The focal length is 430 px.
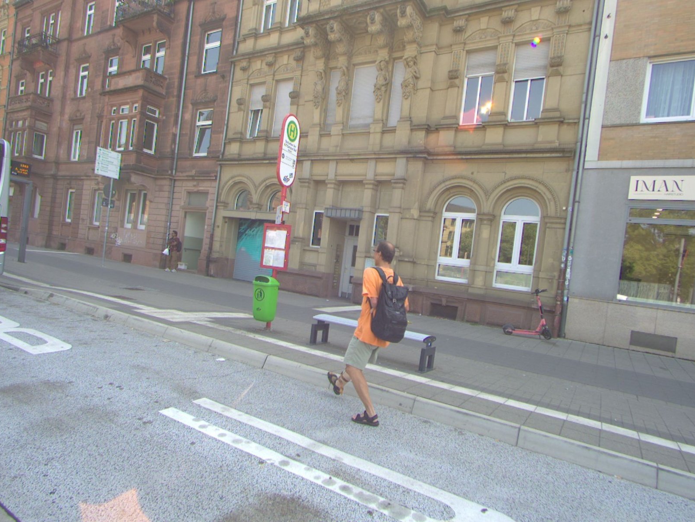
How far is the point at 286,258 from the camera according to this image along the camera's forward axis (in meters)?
7.18

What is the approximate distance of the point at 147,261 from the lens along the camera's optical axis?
20115 mm

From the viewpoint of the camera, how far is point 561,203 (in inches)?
458

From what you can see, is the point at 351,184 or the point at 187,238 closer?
the point at 351,184

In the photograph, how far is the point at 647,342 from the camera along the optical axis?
10.4m

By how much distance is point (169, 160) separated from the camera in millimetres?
19834

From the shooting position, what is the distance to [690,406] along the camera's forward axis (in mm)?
5846

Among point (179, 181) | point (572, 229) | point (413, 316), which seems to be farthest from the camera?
point (179, 181)

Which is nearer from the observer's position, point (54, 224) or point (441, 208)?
point (441, 208)

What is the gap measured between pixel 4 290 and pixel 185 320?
4.69 meters

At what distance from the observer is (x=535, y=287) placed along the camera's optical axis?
12015mm

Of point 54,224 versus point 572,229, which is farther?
point 54,224

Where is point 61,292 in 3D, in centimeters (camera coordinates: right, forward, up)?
(-585, 866, -61)

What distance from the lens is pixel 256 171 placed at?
17336 millimetres

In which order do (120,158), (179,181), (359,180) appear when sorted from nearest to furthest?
(359,180) < (120,158) < (179,181)

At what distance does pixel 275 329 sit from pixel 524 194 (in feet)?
28.0

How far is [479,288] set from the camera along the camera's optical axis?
1252cm

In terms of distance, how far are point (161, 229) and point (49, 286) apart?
10169mm

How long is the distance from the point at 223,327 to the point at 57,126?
1007 inches

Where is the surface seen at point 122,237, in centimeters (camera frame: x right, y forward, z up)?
(-1134, 2146, 113)

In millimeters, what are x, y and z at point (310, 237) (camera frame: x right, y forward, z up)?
(-1365, 15734, 823)

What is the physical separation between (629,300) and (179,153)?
60.1 ft

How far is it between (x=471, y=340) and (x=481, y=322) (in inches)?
128
